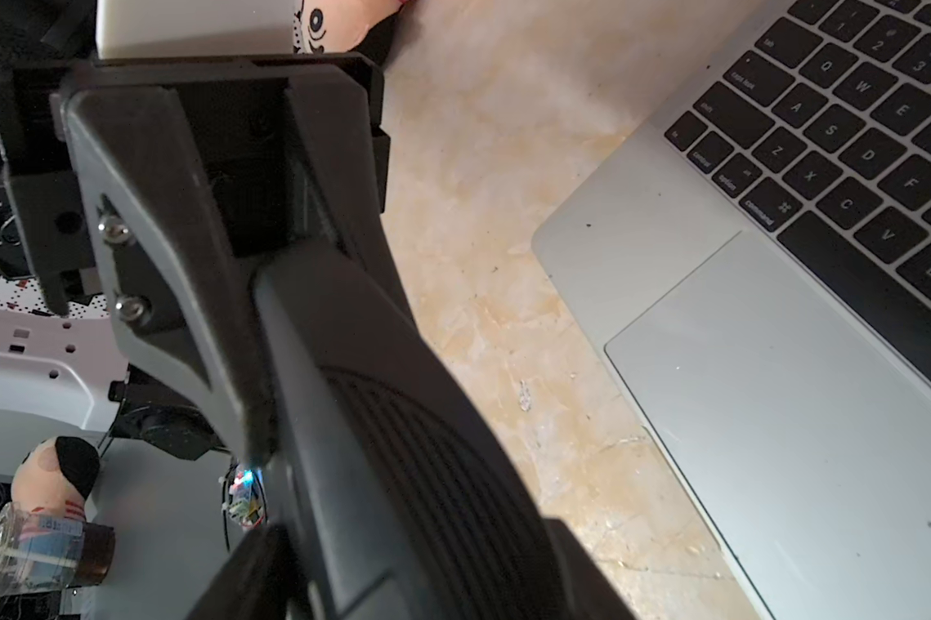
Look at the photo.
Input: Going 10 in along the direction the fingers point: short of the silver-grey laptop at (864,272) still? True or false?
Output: false
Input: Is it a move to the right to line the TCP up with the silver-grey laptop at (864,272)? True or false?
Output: true
